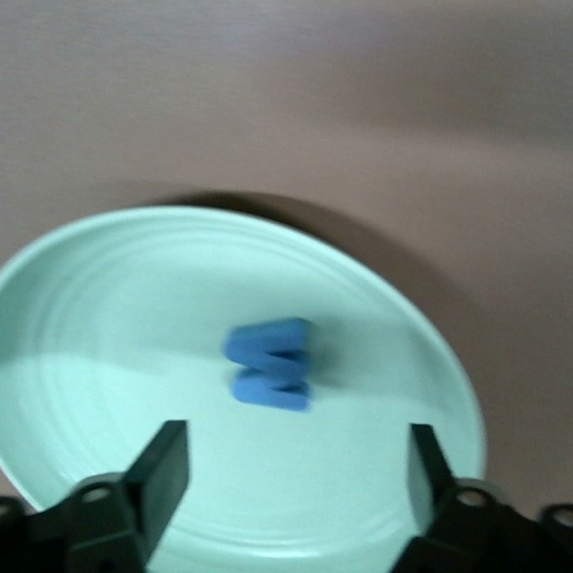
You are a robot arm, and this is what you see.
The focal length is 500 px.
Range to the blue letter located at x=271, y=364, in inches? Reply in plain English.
In this image, the depth of the blue letter located at x=271, y=364 is roughly 7.3 inches.
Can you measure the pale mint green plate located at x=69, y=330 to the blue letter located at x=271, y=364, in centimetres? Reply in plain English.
The distance separating the pale mint green plate located at x=69, y=330 and the blue letter located at x=271, y=364 is roughly 8.0 centimetres.
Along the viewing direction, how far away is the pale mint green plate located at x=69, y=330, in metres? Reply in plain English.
Relative to the camera, the pale mint green plate located at x=69, y=330 sits at a depth of 0.192 metres.
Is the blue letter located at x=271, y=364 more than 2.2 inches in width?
no
